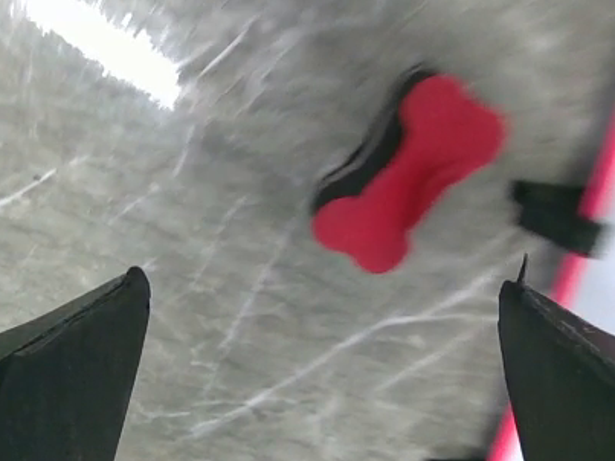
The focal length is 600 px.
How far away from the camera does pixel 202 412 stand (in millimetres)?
272

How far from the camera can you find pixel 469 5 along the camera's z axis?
0.631 ft

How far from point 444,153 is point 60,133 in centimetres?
13.1

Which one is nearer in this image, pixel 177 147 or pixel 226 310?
pixel 177 147

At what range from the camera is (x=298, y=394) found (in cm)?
26.9

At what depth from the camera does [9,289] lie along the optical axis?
0.239 meters

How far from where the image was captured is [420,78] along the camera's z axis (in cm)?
18.8

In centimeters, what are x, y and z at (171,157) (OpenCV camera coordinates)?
(-4.8, -2.6, 21.5)

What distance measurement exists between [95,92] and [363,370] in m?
0.156

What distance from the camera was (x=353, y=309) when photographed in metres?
0.248

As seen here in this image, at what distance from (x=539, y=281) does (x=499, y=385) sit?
0.057 metres

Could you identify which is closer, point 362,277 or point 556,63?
point 556,63

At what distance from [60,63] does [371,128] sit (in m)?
0.106

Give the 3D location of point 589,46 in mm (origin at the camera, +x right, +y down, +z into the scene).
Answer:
(98, -64, 200)

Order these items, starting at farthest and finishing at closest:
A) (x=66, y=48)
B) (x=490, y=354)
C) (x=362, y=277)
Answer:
1. (x=490, y=354)
2. (x=362, y=277)
3. (x=66, y=48)

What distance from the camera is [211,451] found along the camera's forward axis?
28.3 centimetres

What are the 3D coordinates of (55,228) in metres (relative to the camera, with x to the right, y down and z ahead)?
(-0.093, -0.001, 0.227)

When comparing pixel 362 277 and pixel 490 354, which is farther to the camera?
pixel 490 354

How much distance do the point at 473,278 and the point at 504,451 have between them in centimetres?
8.0

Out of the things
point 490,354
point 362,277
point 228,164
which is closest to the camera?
point 228,164

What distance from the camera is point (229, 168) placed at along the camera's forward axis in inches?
8.56

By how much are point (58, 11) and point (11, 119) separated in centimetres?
4.2

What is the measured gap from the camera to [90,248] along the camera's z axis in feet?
0.758
